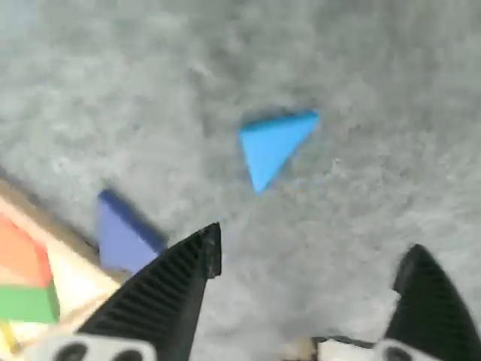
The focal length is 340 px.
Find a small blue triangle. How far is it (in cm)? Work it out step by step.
Location: (271, 141)
Edges: (251, 124), (290, 155)
Apparent span = √((290 - 251)² + (155 - 124)²) = 50 px
True span ≈ 2.2 cm
Depth = focal length · true span / apparent span = 340 · 2.2 / 50 = 15.0 cm
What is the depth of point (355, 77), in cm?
14.1
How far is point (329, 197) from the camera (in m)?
0.173
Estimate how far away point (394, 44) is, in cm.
13.3
